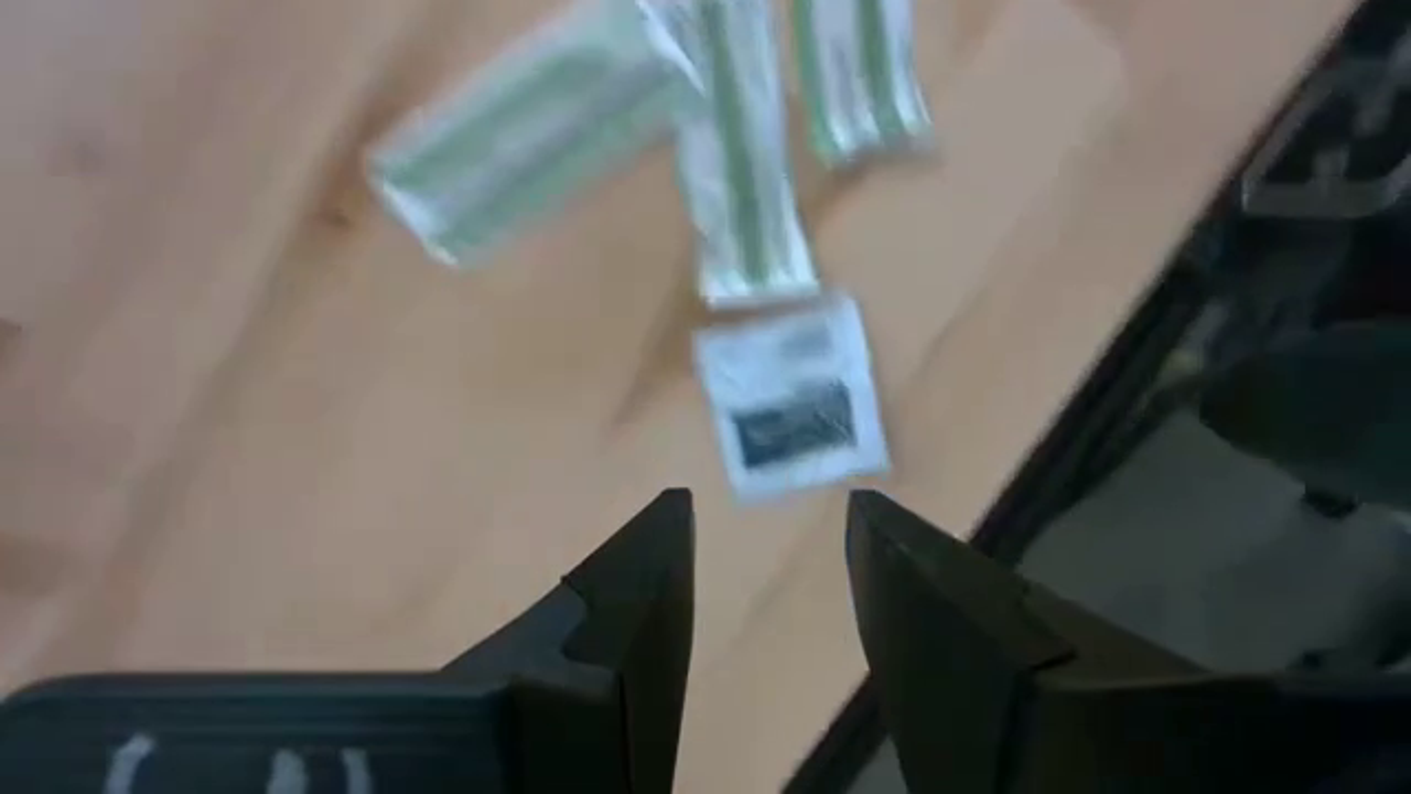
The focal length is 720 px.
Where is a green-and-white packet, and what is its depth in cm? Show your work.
Pixel: (869, 117)
Opposite edges: (803, 85), (914, 67)
Apparent size = √((914 - 803)² + (85 - 67)²) = 112 px
Actual size ≈ 3.5 cm
Depth = focal length × actual size / apparent size = 720 × 3.5 / 112 = 22.5 cm
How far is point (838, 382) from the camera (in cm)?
23.1
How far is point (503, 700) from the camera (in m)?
0.034
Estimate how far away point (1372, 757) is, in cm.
3.7
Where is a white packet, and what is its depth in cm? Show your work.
Pixel: (781, 365)
Opposite edges: (772, 317), (815, 486)
Apparent size = √((815 - 772)² + (486 - 317)²) = 174 px
Actual size ≈ 5.8 cm
Depth = focal length × actual size / apparent size = 720 × 5.8 / 174 = 24.0 cm
